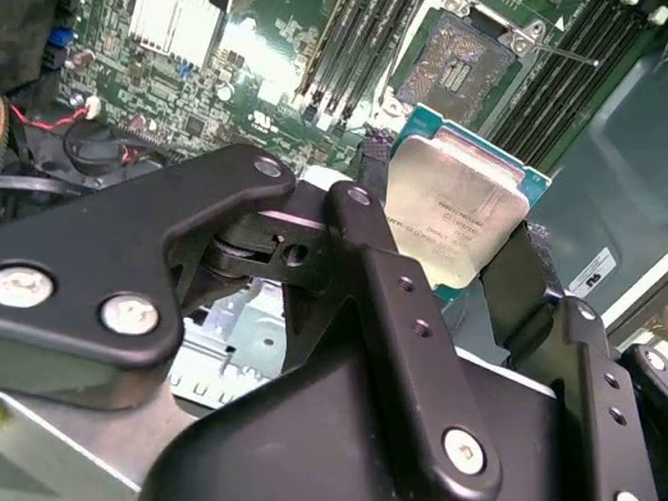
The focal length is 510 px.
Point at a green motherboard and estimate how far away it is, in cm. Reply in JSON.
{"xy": [333, 35], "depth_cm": 29.7}
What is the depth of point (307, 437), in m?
0.061
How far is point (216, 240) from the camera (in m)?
0.098
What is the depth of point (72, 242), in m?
0.065
